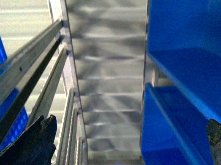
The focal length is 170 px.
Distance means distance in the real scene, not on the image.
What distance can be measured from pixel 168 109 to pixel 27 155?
0.44m

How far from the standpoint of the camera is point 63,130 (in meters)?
0.93

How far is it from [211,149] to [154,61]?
0.42 m

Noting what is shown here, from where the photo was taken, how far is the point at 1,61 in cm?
40.1

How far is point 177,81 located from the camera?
0.36m

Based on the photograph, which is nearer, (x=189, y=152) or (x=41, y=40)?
(x=189, y=152)

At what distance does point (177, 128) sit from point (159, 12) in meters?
0.33

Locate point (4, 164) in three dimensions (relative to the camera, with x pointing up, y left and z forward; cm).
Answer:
(-3.1, 4.0, 6.5)

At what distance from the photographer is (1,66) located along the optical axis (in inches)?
14.03

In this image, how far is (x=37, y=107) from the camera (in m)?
0.54

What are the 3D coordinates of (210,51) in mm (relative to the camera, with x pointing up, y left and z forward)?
(91, -296, 483)

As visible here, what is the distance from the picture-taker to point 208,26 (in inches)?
19.02

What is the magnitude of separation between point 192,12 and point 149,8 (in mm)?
128

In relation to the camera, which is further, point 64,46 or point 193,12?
point 64,46

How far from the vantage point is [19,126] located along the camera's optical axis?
1.477 ft

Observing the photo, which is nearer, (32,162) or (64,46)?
(32,162)

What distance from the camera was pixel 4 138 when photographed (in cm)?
34.2
